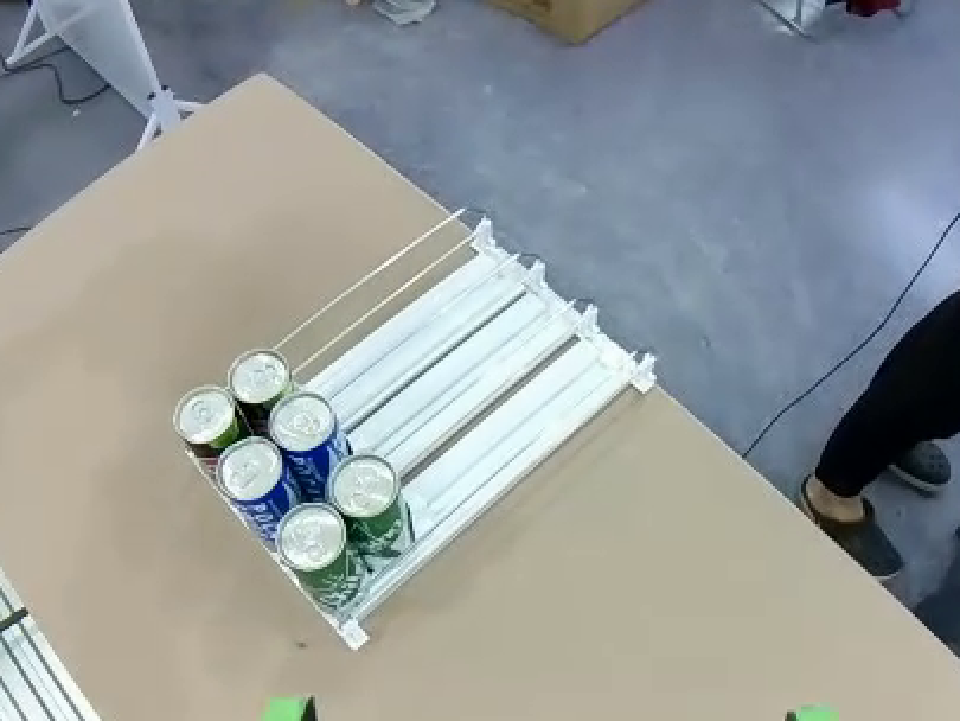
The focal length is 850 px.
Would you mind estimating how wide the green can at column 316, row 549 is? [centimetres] 4.8 centimetres.
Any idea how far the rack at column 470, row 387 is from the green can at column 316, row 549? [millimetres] 265 millimetres.
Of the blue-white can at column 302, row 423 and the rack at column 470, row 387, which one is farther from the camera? The rack.
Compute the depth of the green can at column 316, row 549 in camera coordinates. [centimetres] 59.8 centimetres.
